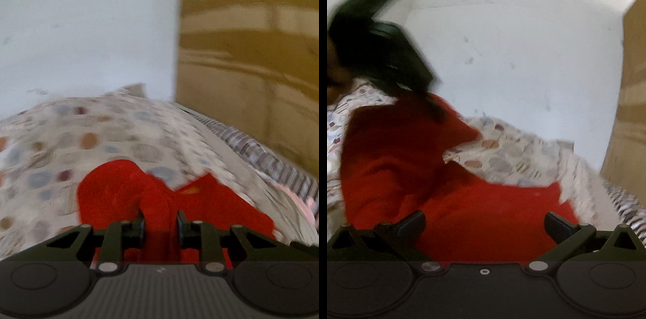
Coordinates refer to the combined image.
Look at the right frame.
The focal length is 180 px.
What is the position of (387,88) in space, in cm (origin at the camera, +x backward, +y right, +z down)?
(-19.1, -12.2, -8.9)

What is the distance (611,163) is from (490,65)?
1314 mm

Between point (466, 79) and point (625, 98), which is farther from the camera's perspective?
point (466, 79)

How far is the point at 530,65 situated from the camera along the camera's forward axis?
4.679 feet

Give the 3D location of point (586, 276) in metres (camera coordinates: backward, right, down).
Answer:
(-0.044, 0.033, 0.037)

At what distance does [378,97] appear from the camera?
84.8 cm

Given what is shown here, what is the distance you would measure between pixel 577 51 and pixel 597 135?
781mm

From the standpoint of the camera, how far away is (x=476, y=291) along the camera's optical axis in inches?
1.70

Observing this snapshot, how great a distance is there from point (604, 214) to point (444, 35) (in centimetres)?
198.5

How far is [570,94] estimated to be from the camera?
1.382 metres

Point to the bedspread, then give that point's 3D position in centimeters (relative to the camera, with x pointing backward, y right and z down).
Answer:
(507, 160), at (-56.9, 6.6, 0.1)

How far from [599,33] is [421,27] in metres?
1.846

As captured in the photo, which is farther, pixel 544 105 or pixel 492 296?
pixel 544 105

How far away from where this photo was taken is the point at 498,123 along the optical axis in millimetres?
803

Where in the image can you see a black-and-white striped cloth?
(642, 221)

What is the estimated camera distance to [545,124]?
1480 mm

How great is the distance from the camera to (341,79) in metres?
0.144

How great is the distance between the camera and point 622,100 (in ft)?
3.805

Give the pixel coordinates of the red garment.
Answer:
(397, 160)

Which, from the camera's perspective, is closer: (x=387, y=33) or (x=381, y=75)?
(x=387, y=33)
